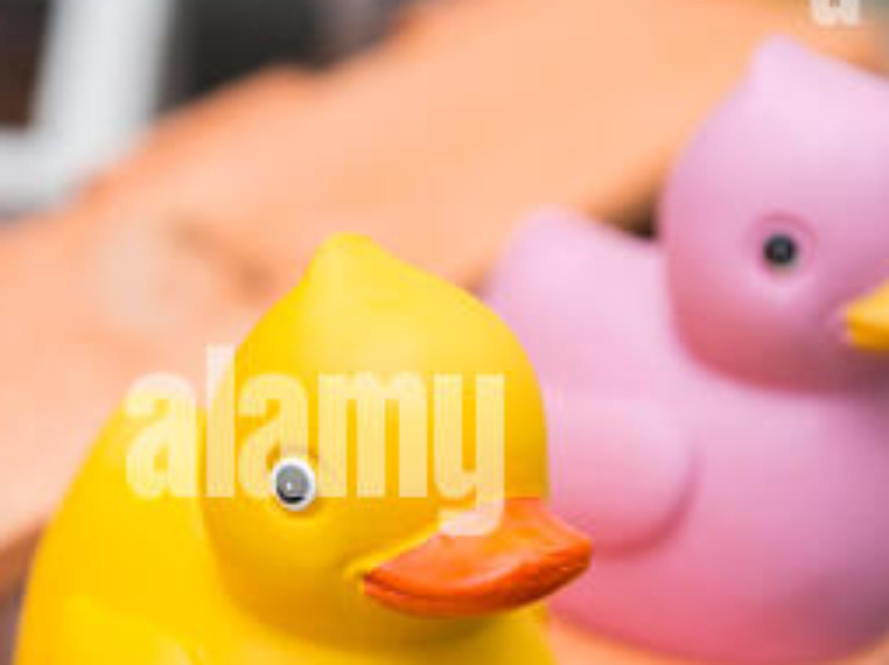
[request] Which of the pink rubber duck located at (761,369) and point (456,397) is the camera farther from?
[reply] pink rubber duck located at (761,369)
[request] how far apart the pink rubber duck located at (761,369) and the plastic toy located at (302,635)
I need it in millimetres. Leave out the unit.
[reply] 96
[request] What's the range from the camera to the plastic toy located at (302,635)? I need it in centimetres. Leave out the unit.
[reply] 54.2
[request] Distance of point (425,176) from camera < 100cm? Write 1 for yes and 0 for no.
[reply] 1
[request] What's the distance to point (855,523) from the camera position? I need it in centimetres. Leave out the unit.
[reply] 60.0
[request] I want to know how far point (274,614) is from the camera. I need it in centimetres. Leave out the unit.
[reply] 54.1
